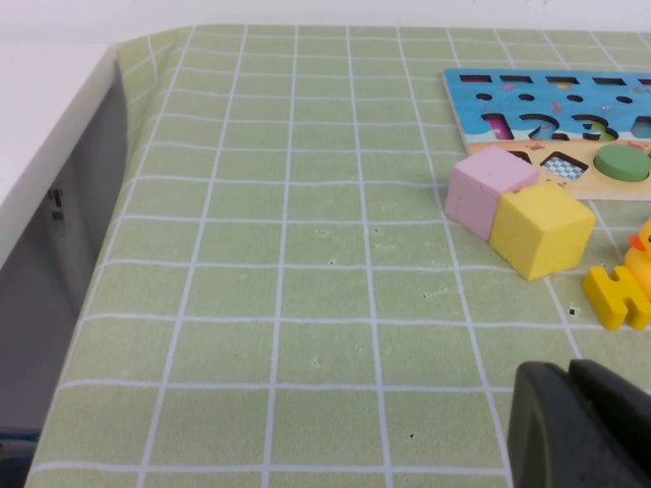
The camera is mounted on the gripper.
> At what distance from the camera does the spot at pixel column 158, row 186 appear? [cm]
Along the camera's viewing axis, the spot at pixel column 158, row 186 is 40.5 cm out.
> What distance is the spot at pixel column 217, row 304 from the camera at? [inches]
Measured from the camera, the spot at pixel column 217, row 304 is 12.7 in away.
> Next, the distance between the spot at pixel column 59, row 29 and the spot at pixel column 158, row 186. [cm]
As the crow flies, the spot at pixel column 59, row 29 to the spot at pixel column 158, row 186 is 30.9 cm.
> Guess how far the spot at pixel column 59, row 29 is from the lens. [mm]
The spot at pixel column 59, row 29 sits 611 mm from the camera.
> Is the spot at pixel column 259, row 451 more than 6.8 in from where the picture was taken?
Yes
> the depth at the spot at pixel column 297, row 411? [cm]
From where the picture was taken, the spot at pixel column 297, row 411 is about 27.5 cm away.
